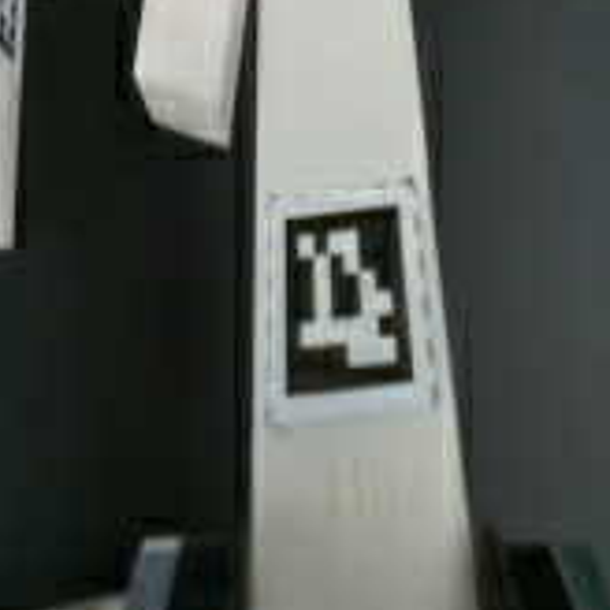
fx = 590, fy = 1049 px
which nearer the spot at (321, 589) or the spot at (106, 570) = spot at (321, 589)
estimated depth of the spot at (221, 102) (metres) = 0.210
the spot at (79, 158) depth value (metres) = 0.235
